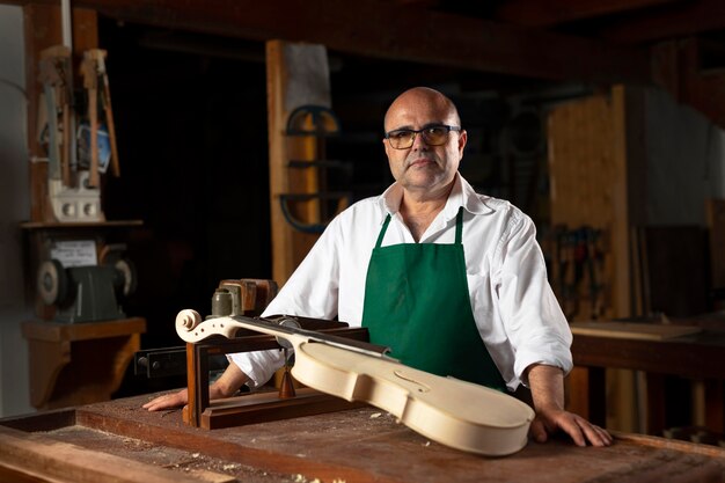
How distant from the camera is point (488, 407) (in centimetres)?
204

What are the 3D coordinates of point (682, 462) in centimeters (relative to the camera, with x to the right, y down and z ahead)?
(67, 46, 203)

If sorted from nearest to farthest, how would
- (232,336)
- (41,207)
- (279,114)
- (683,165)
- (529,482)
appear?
(529,482)
(232,336)
(41,207)
(279,114)
(683,165)

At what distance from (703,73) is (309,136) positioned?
12.0ft

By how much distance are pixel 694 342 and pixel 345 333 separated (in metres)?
2.30

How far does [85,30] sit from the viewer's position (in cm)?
464

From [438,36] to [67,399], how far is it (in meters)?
3.18

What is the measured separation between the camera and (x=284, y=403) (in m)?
2.49

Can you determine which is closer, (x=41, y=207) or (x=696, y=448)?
(x=696, y=448)

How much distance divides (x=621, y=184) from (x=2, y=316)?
15.4 feet

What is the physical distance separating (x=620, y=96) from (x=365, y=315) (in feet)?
16.6

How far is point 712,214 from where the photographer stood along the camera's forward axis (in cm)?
764

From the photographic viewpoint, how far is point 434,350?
9.17 feet

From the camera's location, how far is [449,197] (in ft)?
9.71

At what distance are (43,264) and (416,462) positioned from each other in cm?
297

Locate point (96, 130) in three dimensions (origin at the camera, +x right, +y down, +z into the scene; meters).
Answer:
(-1.22, -0.51, 4.50)

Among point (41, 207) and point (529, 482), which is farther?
point (41, 207)

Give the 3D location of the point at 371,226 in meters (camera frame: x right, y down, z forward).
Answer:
(0.03, -0.05, 3.05)

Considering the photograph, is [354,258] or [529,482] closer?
[529,482]

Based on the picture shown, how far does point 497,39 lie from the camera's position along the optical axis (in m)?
6.56

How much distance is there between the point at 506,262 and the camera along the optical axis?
2.75m

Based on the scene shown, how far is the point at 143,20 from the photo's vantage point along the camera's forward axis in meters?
4.83

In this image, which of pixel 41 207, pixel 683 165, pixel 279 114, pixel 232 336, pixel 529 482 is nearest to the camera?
pixel 529 482
